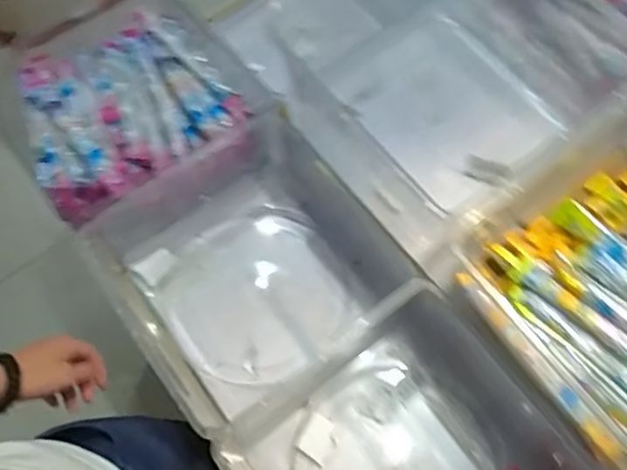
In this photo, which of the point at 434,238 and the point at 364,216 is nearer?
the point at 434,238

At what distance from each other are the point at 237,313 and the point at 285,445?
0.621ft

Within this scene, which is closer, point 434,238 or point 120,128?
point 434,238

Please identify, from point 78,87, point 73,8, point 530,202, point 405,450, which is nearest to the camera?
point 530,202

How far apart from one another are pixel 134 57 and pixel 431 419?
0.625 meters

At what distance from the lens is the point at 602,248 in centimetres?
57.3

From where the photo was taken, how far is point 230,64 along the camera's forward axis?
967mm

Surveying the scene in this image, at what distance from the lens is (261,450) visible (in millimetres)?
733

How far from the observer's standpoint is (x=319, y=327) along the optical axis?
2.644 feet

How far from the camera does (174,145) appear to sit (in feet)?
2.668

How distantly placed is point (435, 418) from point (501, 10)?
1.766ft

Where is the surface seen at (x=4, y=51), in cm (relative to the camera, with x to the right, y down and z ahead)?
(-98.4, -58.6, 190.2)

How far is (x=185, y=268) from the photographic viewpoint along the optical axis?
0.830m

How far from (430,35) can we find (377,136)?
146mm

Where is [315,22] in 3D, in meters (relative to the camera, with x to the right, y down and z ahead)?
(0.004, -0.347, 0.975)

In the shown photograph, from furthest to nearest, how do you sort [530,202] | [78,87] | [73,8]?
1. [73,8]
2. [78,87]
3. [530,202]

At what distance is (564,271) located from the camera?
0.583 m

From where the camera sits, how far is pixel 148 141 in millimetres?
778

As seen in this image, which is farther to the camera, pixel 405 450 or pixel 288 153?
pixel 288 153

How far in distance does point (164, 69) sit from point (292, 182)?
0.770ft

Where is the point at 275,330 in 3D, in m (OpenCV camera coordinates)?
(-0.052, 0.130, 0.813)

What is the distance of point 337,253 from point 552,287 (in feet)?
1.056

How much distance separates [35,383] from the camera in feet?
1.878
